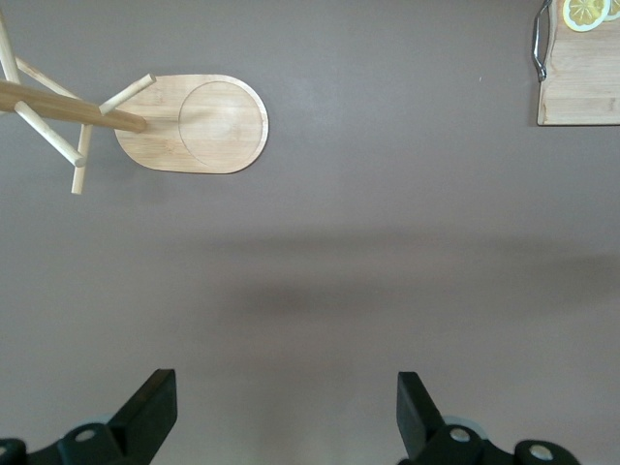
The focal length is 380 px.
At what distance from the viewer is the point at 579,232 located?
1.910 feet

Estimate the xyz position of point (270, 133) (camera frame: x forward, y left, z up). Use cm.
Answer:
(54.7, 6.2, 15.1)

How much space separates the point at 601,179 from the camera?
1.858 feet

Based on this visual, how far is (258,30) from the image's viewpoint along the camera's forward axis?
0.518 metres

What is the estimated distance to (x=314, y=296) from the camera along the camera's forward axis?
600mm

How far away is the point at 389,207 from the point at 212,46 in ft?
1.126

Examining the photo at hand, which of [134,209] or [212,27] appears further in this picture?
[134,209]

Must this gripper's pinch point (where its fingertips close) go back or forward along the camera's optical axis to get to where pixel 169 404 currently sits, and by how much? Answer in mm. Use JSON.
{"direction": "back", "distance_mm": 20}

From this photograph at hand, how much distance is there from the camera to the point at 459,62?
530mm

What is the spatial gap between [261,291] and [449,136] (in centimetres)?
37.0

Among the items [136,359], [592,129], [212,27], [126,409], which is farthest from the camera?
[136,359]

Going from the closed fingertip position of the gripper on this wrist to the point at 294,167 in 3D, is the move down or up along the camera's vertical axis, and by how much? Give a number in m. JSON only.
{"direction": "up", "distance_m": 0.165}

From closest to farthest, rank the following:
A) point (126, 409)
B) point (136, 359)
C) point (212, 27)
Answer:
point (126, 409)
point (212, 27)
point (136, 359)

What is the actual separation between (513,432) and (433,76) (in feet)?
2.018

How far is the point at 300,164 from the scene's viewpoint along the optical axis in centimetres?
55.7

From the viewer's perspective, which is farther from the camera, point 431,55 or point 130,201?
point 130,201

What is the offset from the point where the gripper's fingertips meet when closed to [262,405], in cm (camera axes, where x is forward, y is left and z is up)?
(47.5, 7.7, -22.6)

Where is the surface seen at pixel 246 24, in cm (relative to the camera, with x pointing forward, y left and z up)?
(51.7, 9.2, 29.4)

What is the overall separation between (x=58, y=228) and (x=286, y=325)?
384 mm

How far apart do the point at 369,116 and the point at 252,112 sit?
0.169 meters

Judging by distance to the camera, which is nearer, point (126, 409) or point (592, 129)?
point (126, 409)

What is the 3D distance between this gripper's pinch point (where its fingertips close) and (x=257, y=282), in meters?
0.437

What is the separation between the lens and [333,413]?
64.3 centimetres

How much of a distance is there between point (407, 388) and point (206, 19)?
55.0 centimetres

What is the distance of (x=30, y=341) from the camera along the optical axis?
61.1cm

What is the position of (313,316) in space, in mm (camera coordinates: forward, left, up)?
(606, -1, -129)

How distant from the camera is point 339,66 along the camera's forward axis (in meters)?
0.529
